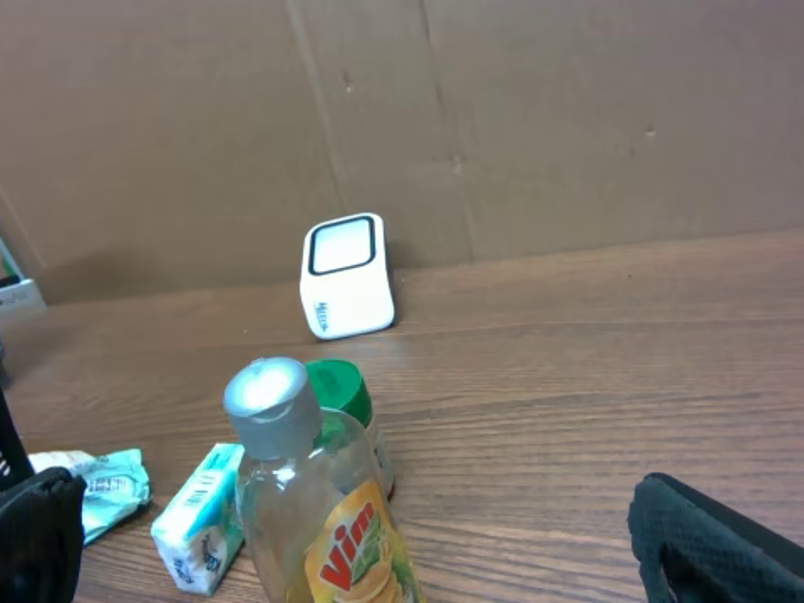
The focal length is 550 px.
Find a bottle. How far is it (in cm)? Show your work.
Location: (330, 555)
Endpoints: (237, 517), (376, 467)
Size in pixels = √((376 − 237)² + (517 − 467)²) = 148 px
Real size ≈ 5.5 cm
Distance = focal length × real size / size in pixels = 550 × 5.5 / 148 = 20.4 cm
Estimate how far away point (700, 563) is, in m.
0.077
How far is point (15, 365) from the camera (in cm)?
73.0
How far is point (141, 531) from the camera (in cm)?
37.5
